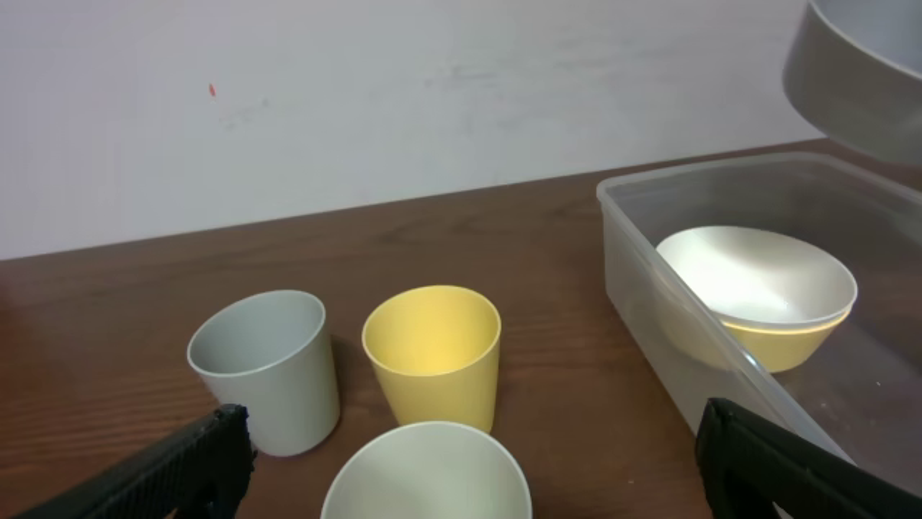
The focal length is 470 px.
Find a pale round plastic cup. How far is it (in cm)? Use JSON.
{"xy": [257, 353], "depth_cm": 30.5}
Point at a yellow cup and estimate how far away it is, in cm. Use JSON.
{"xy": [430, 333], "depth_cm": 30.0}
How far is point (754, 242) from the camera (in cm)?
35.1
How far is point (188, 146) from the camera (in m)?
0.528
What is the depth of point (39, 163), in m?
0.520
